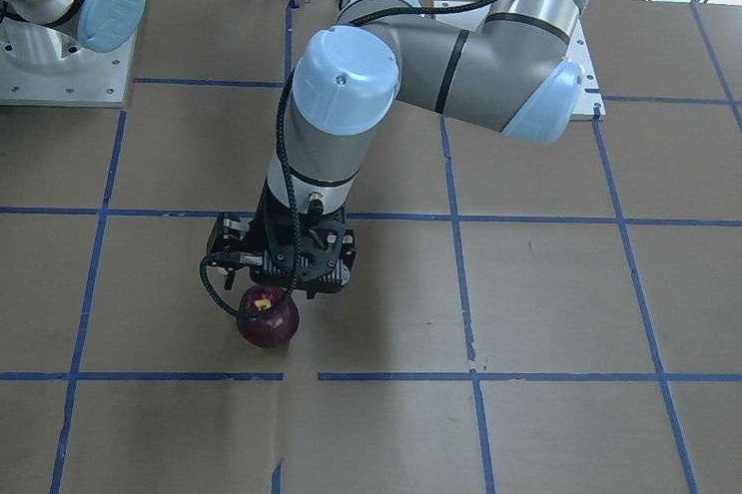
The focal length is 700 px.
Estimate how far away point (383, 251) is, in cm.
94.9
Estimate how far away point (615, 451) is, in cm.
82.7
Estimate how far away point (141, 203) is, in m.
0.975
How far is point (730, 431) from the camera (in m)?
0.844
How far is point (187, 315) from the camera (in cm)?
89.0
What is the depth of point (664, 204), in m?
1.008
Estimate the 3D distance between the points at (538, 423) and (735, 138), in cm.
60.0
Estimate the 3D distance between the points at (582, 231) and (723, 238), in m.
0.202
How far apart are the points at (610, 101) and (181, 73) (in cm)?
68.1
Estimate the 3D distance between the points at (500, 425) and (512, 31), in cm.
46.5
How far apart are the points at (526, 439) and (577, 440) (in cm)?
6.1
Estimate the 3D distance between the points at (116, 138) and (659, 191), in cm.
80.7
